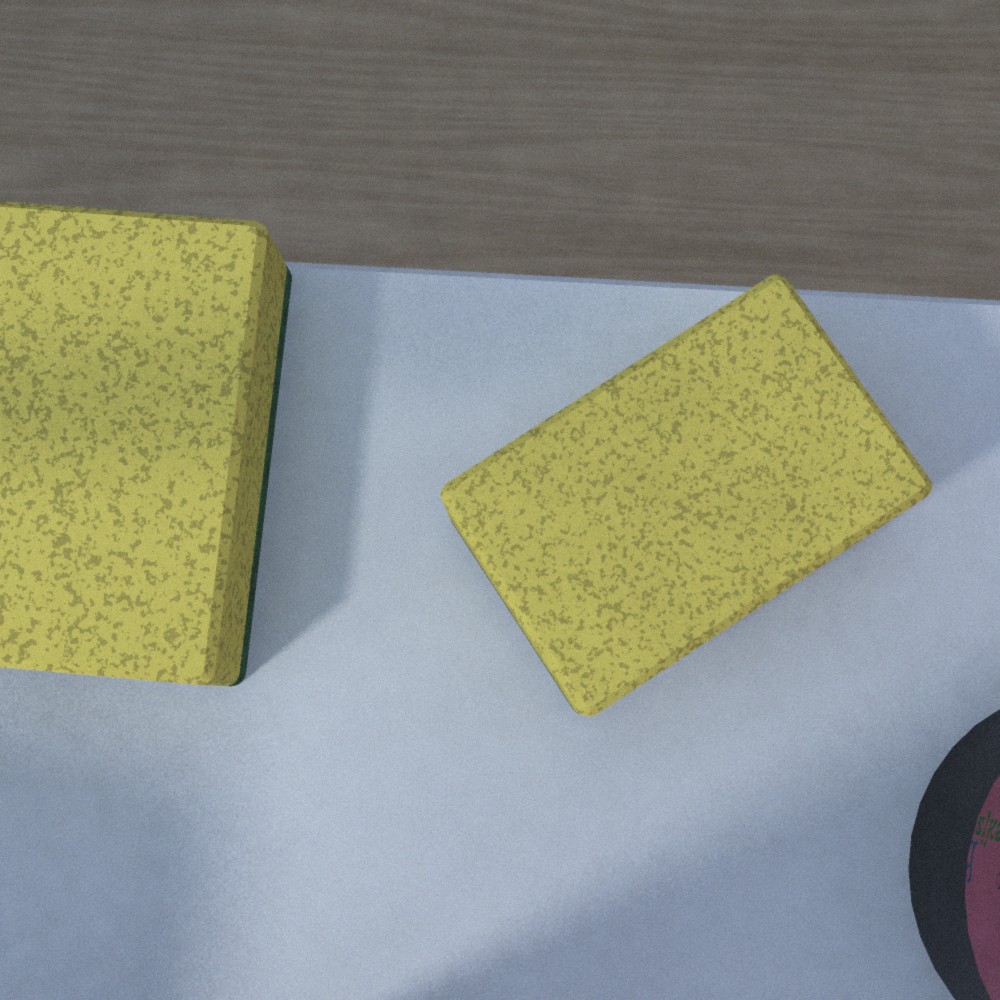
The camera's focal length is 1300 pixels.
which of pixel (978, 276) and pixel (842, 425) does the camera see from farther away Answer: Pixel (978, 276) is deeper.
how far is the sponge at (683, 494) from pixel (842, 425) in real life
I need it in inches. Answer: Roughly 1.5 inches in a straight line.
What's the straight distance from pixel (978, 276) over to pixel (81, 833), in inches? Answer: Somewhere around 34.7 inches.
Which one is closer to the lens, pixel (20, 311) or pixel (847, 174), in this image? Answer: pixel (20, 311)
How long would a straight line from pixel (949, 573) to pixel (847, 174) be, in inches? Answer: About 30.7 inches, straight-line.
